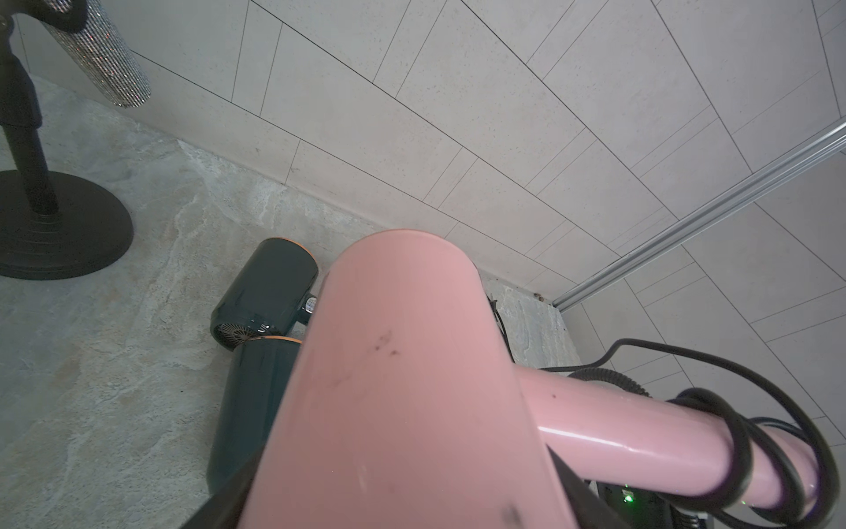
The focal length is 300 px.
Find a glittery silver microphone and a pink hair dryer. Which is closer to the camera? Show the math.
Glittery silver microphone: pixel (98, 50), depth ≈ 21.5 cm
Pink hair dryer: pixel (456, 408), depth ≈ 7.2 cm
Compare the depths: 7.2 < 21.5
Answer: pink hair dryer
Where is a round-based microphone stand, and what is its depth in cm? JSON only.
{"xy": [66, 225], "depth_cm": 27.0}
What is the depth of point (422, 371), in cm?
7.8
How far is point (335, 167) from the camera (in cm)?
49.5
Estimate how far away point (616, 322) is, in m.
0.77
